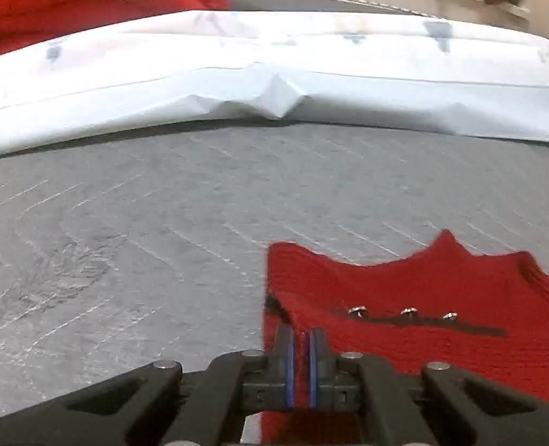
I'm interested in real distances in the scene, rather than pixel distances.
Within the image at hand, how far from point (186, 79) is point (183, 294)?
0.955ft

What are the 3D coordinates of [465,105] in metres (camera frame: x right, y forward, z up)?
(0.296, 0.562, 0.187)

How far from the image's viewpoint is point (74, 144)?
44.6cm

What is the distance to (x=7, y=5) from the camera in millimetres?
451

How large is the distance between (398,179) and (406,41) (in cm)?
30.5

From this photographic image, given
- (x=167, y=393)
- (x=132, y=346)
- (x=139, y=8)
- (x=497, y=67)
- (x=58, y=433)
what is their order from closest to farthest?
(x=58, y=433) < (x=167, y=393) < (x=132, y=346) < (x=139, y=8) < (x=497, y=67)

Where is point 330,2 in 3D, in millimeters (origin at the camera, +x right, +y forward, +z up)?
(142, 968, 600)

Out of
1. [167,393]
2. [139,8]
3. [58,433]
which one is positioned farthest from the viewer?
[139,8]

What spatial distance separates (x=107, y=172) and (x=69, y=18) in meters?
0.297

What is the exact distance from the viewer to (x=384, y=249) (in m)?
0.380

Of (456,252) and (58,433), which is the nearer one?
(58,433)

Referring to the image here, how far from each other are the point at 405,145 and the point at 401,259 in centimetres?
20.6

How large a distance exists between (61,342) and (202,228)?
166 millimetres

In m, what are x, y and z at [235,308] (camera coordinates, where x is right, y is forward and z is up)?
(-0.032, 0.319, -0.068)

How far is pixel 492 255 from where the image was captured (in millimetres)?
372

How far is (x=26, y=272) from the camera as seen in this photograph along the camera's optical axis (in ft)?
1.033

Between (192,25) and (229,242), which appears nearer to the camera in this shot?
(229,242)

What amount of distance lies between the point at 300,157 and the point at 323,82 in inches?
5.16

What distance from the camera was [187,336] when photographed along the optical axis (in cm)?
29.6

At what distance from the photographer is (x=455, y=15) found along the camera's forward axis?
1.072 metres

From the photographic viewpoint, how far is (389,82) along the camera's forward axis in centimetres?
56.0

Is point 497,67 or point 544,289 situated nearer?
point 544,289

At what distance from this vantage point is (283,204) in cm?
40.9
